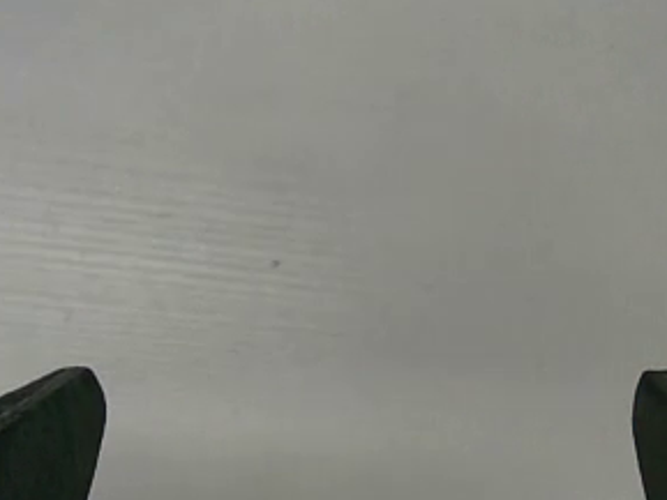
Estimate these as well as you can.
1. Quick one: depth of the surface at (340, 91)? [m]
Its depth is about 0.350m.
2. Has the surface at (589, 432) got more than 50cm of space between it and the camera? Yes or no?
no
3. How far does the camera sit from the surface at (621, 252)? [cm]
Depth: 36.5cm.
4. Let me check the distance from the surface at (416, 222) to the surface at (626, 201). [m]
Looks like 0.092m.
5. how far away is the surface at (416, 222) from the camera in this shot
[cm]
Looks like 34.9cm.
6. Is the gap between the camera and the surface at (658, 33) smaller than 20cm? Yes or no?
no
